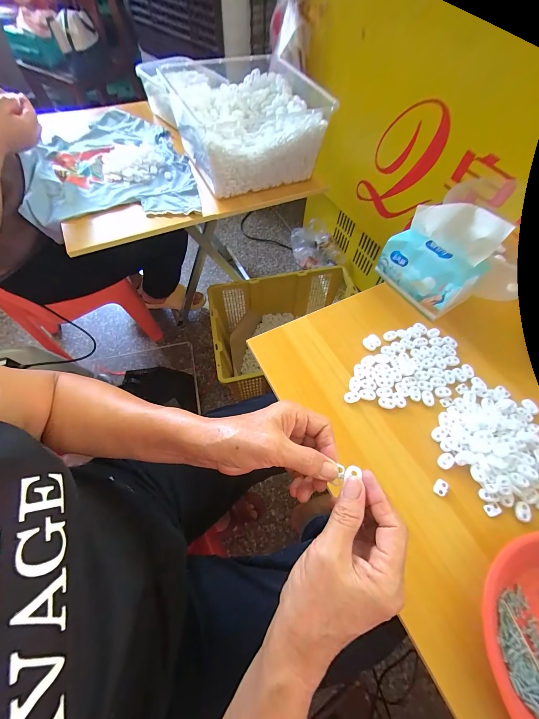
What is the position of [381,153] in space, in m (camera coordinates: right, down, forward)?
(0.298, -0.548, 0.707)

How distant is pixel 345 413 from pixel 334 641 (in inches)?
9.60

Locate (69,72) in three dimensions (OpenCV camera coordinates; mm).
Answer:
(-886, -1270, 1178)

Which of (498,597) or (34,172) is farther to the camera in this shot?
(34,172)

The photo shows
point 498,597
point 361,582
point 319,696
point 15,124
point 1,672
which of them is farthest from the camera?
point 15,124

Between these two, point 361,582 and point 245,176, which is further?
point 245,176

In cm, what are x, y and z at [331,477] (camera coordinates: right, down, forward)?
(5.6, 10.6, 24.0)

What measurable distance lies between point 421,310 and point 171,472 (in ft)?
1.619

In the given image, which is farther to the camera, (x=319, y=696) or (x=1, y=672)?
(x=319, y=696)

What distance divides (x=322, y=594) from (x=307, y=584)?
12 millimetres

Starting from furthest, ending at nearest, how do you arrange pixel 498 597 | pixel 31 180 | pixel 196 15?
pixel 196 15
pixel 31 180
pixel 498 597

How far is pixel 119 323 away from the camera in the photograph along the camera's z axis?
1.066 metres

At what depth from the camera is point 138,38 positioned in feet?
3.992

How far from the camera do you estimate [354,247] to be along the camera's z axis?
1.050 m

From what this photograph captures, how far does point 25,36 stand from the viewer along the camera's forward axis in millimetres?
1207

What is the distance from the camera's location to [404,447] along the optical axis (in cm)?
35.6

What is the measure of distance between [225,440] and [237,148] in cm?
54.9

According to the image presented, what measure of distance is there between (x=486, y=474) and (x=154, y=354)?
99.7 centimetres

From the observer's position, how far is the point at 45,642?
14.6 centimetres

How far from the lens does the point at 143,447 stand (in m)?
0.275

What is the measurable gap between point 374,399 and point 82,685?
0.369 m

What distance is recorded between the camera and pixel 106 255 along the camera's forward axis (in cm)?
69.2

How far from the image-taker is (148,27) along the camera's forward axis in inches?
42.74
